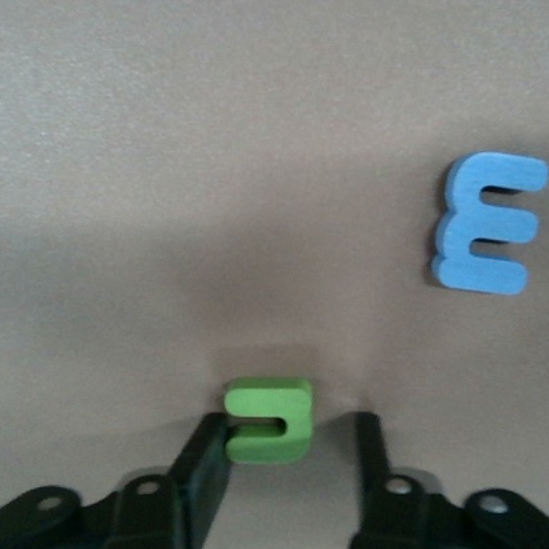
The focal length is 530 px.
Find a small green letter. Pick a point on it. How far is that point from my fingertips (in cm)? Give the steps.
Where the fingertips would meet: at (290, 463), depth ≈ 16.4 cm
Small green letter: at (284, 400), depth ≈ 14.2 cm
Forward = object depth − fingertip depth = 14.2 − 16.4 = -2.2 cm
Right of the fingertips ≈ 0.0 cm
Down from the fingertips ≈ -2.6 cm
Total distance = √(forward² + right² + down²) = √((-2.2)² + 0.0² + (-2.6)²) = 3.4 cm
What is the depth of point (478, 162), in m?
0.133
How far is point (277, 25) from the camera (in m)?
0.133
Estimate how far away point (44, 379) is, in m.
0.150
